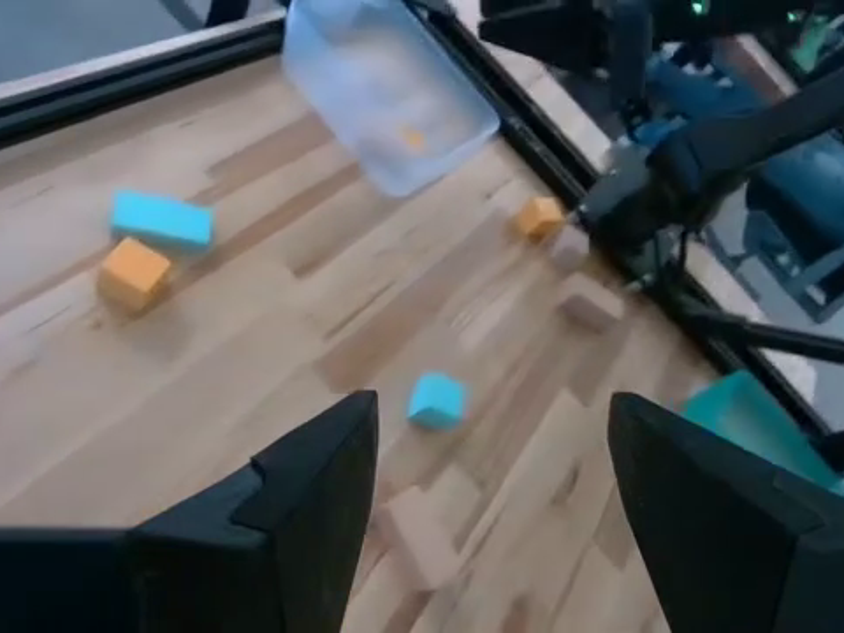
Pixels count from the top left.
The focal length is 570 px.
1. I'm about to grab the plain tan block near (419, 537). How wide is it?
1.4 inches
2. How far does the plain tan block near (419, 537) extend at its longest?
2.5 inches
3. Between the teal block near (160, 220) and the orange block near (134, 269), how far is it?
2.1 inches
4. Please tell me the depth of the orange block near (134, 269) as seen from the camera.
13.7 inches
